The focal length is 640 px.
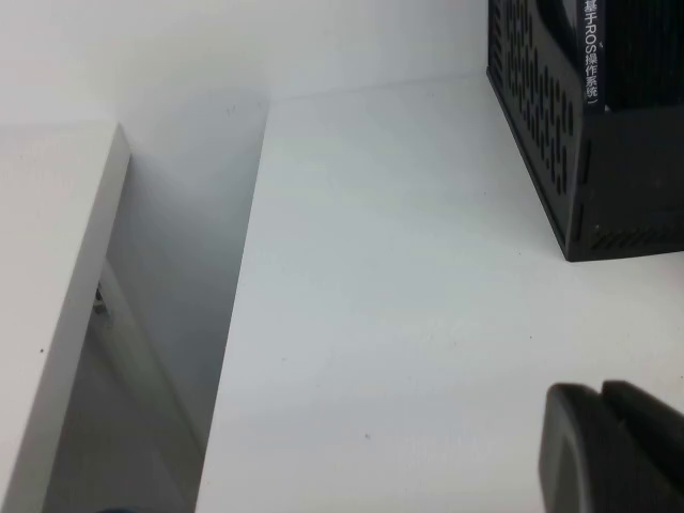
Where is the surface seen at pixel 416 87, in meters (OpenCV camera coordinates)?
(0.070, -0.159, 0.577)

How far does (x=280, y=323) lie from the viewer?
375mm

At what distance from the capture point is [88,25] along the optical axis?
1.810 feet

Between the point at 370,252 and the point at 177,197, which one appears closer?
the point at 370,252

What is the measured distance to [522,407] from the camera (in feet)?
1.005

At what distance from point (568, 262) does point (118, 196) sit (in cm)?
38.1

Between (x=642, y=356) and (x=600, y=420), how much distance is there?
251 mm

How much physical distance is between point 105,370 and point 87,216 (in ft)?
0.851

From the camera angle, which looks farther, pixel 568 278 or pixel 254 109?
pixel 254 109

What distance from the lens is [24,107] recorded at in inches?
23.68

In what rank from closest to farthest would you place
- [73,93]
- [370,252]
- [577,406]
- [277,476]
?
[577,406], [277,476], [370,252], [73,93]

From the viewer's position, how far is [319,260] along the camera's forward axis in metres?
0.415

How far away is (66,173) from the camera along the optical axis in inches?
21.66

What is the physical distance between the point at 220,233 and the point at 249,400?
0.383 metres

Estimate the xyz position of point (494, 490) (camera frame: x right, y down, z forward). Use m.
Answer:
(0.067, 0.096, 0.278)

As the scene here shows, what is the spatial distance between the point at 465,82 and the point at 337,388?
0.345 metres

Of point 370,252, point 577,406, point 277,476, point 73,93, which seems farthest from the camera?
point 73,93

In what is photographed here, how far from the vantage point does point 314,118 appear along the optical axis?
1.848 ft

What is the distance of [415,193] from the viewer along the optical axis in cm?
45.6

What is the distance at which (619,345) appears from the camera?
32.6 centimetres

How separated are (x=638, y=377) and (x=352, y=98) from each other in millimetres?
361

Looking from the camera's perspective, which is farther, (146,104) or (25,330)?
(146,104)

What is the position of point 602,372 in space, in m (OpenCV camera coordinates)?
(0.128, 0.052, 0.315)
